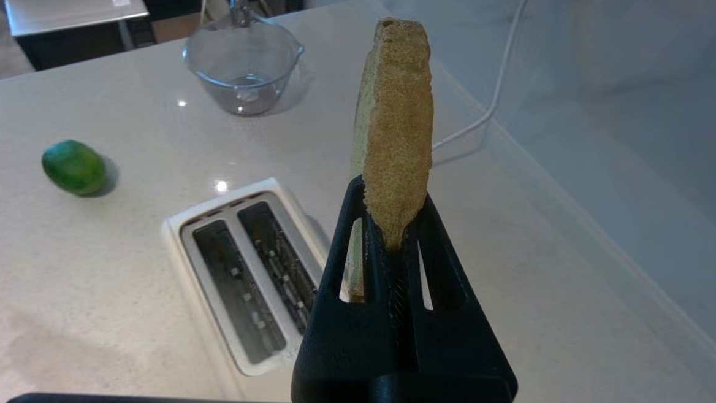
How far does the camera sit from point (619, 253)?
53.3 cm

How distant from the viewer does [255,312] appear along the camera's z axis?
12.45 inches

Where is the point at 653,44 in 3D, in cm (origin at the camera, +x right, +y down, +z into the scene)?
(30.4, -16.1, 41.1)

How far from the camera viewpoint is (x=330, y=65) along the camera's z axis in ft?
2.433

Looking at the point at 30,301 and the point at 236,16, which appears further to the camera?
the point at 236,16

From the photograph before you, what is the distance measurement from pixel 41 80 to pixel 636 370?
0.965m

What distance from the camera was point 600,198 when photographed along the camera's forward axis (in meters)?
0.529

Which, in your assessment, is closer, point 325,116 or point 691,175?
point 691,175

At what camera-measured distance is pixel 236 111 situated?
0.629m

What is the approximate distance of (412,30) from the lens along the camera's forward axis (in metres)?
0.110

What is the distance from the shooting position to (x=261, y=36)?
2.132 ft

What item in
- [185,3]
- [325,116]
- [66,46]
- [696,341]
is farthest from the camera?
[185,3]

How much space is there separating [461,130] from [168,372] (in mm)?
558

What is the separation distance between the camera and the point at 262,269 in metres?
0.336

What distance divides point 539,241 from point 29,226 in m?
0.697

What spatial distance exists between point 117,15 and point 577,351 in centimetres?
197.3

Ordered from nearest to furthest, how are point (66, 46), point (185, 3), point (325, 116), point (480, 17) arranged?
point (480, 17) < point (325, 116) < point (66, 46) < point (185, 3)

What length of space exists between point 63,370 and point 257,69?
49.8 centimetres

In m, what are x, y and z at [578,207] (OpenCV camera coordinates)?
(0.312, 0.009, 0.564)

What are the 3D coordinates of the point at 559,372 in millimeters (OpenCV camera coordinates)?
(248, 210, 484)

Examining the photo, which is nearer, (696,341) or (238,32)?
(696,341)

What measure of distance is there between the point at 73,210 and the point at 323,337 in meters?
0.572

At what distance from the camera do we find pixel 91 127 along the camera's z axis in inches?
23.14
